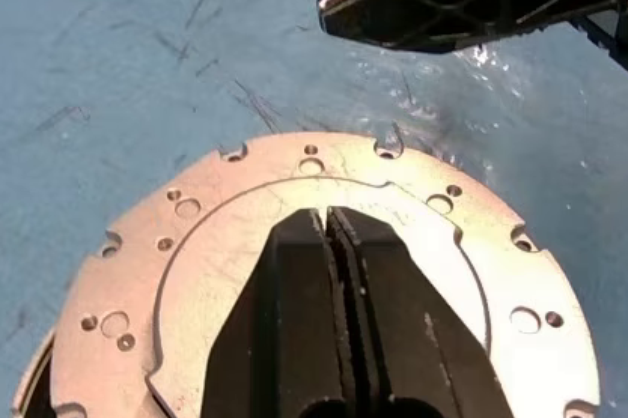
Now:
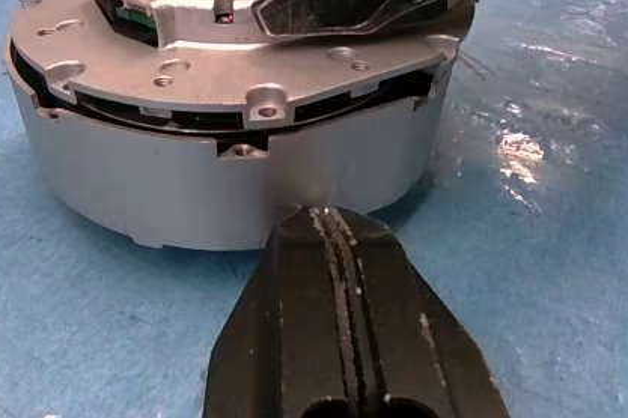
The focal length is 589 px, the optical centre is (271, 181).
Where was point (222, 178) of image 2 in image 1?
out of view
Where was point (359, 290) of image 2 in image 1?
on the gripper
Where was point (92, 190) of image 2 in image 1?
out of view
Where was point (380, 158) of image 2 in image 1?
out of view
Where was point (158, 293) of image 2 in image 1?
out of view
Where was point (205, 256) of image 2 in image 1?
out of view
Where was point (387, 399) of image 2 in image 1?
on the gripper
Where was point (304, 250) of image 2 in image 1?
on the gripper
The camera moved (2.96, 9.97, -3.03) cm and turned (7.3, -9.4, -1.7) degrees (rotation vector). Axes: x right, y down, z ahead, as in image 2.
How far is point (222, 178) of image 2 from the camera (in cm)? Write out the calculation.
Match in image 1: out of view, so can't triangulate
Depth ≈ 9.6 cm
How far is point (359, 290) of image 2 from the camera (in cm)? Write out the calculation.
Match in image 1: it moves with the camera, so can't triangulate
Depth ≈ 7.2 cm
